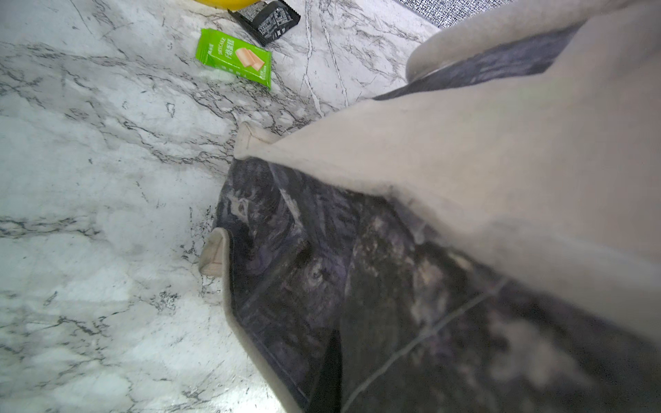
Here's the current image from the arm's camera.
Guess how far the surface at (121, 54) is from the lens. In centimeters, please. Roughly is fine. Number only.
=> 24
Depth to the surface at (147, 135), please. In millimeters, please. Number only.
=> 229
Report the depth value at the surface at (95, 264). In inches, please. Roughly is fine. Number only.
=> 8
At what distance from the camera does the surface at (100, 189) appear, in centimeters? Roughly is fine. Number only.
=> 21
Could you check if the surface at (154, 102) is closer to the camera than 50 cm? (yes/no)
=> yes
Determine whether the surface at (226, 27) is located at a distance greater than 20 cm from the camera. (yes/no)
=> yes
